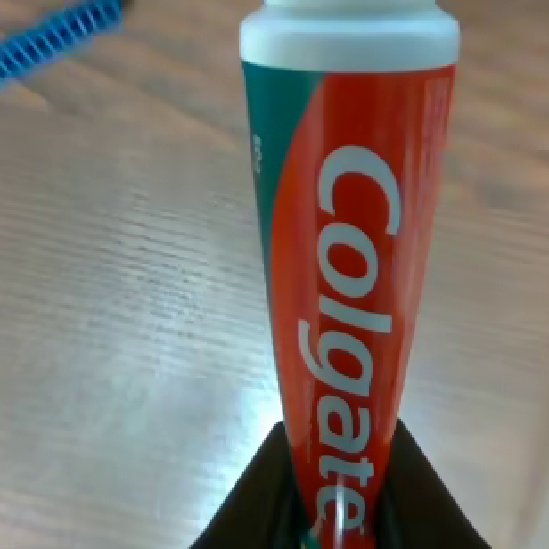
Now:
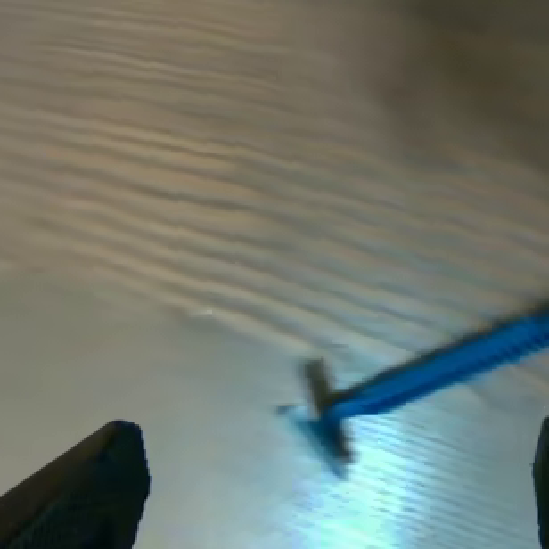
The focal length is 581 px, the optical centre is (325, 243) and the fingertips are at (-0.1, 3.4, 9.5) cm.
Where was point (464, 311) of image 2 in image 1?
[20, 1]
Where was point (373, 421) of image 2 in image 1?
out of view
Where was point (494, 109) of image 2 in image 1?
out of view
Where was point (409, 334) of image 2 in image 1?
out of view
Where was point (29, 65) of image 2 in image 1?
out of view
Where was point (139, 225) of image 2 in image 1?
out of view
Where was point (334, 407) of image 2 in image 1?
out of view
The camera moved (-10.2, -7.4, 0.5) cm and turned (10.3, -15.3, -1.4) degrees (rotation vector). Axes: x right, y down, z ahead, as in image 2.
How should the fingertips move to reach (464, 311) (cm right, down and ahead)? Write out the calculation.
Same point in image 1: (20, 1)
Lens distortion: small
Corrected for the turn = (20, 1) rotated by (-10.3, 15.3, 1.4) degrees = (212, 128)
Disparity in x = 212 - 464 = -252 px
Pixels from centre = 212 - 325 = -113 px
Depth = (focal length · move right - pixels from centre · move ahead) / disparity = (581 · (-10.2) - (-113) · 0.5) / (-252) = (-5926.2 - (-56.5)) / (-252) = -5869.7 / (-252) = 23.3 cm
Right of the camera = (x - centre x) · depth / focal length = (464 - 325) · 23.3 / 581 = 5.6 cm
Down from the camera = (y - centre y) · depth / focal length = (311 - 243) · 23.3 / 581 = 2.7 cm
From the fingertips = (right, down, depth) - fingertips = (5.6, 2.7, 23.3) - (-0.1, 3.4, 9.5) = (5.7, -0.7, 13.8) cm
Between the fingers? no
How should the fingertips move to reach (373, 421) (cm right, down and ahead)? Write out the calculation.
Same point in image 1: out of view, so can't triangulate
Depth ≈ 23.9 cm
Right of the camera = (x - centre x) · depth / focal length = (373 - 325) · 23.9 / 581 = 2.0 cm
Down from the camera = (y - centre y) · depth / focal length = (421 - 243) · 23.9 / 581 = 7.3 cm
From the fingertips = (right, down, depth) - fingertips = (2.0, 7.3, 23.9) - (-0.1, 3.4, 9.5) = (2.1, 3.9, 14.4) cm
Between the fingers? no
